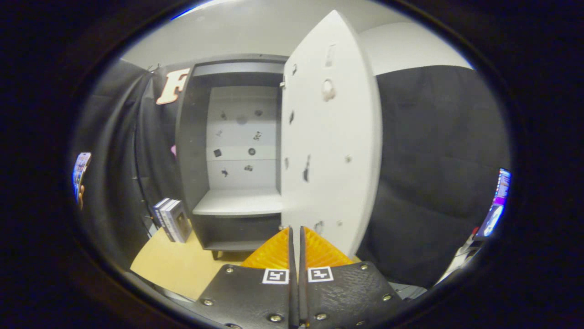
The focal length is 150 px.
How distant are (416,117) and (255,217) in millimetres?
1168

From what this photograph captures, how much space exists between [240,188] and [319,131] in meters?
0.620

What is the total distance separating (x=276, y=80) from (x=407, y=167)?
0.920 meters

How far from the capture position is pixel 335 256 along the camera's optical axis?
86 millimetres

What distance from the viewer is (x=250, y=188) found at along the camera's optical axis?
733mm

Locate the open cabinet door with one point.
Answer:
(331,137)

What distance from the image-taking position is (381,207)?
940 millimetres

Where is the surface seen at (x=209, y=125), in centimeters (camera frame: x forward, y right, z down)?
(61.9, -42.2, -25.4)

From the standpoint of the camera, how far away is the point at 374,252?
36.43 inches

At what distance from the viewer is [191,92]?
0.362m

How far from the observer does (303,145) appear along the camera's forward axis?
290mm

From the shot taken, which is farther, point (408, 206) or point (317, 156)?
point (408, 206)

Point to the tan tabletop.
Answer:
(178, 265)

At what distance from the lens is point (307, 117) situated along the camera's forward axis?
264 millimetres

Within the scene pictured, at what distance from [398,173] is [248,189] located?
0.917 meters

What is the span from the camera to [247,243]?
1.692ft

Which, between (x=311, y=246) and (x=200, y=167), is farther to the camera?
(x=200, y=167)

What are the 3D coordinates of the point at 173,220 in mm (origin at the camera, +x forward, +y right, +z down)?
(497, -589, 278)

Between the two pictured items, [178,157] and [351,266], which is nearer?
[351,266]
